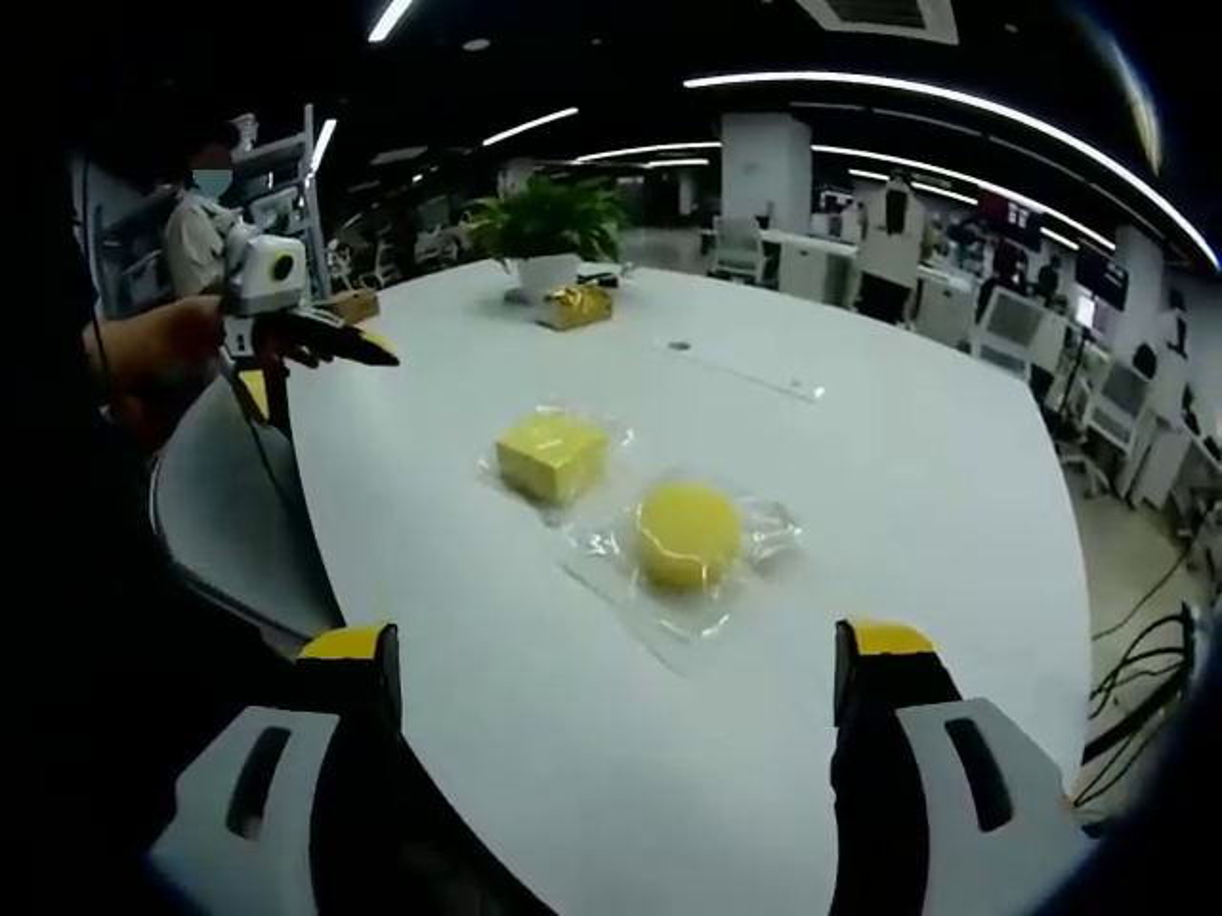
If your eyes travel down the frame, which of the potted plant or the round block at (686, 533) is the final one they meet?

the round block

Towing the potted plant and the square block at (550, 457) away from the lens together, is the square block at (550, 457) the trailing one?

yes

Suppose a toss meant for the square block at (550, 457) hit the thin strip instead. Did it go wide to the right or left of the target, as seen by the camera?

right

If this camera image were flipped horizontally twice, which side of the thin strip would the potted plant be on: left or right?

left

